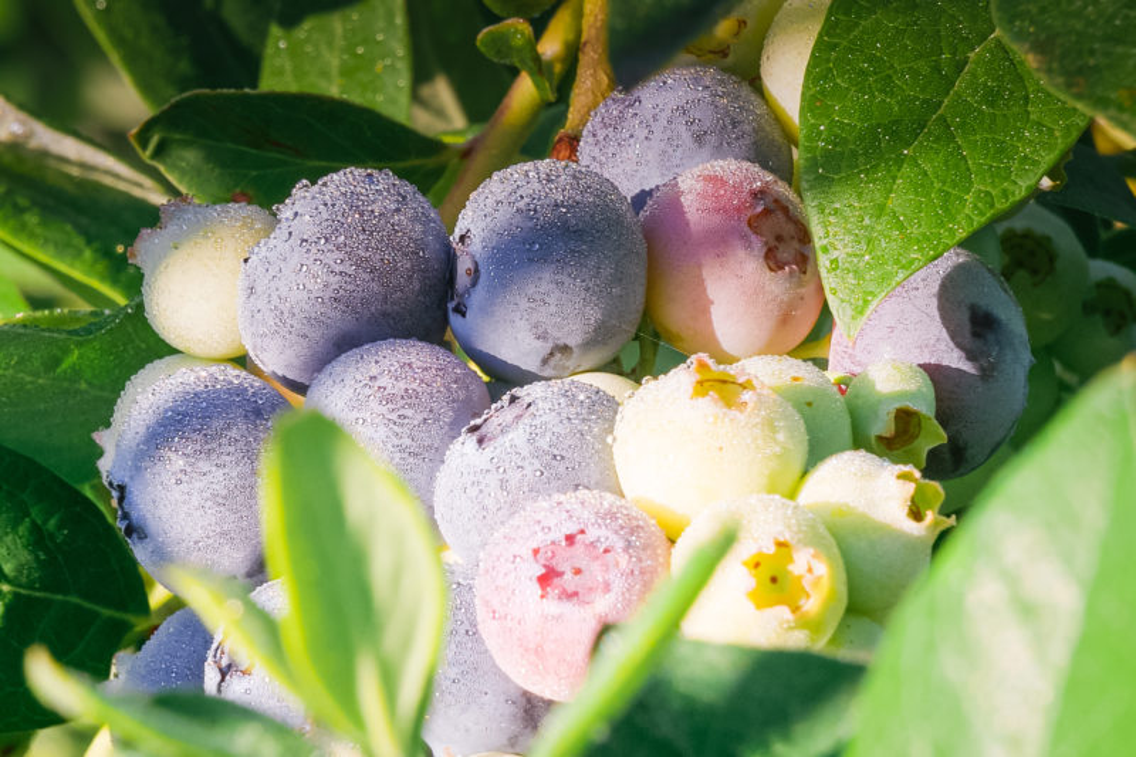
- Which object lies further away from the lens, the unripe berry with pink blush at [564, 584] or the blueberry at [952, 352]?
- The blueberry
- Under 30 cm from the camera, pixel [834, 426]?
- Yep
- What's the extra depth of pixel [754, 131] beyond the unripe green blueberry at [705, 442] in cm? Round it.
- 3 cm
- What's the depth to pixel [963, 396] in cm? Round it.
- 12 cm
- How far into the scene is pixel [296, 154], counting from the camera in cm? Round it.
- 16 cm
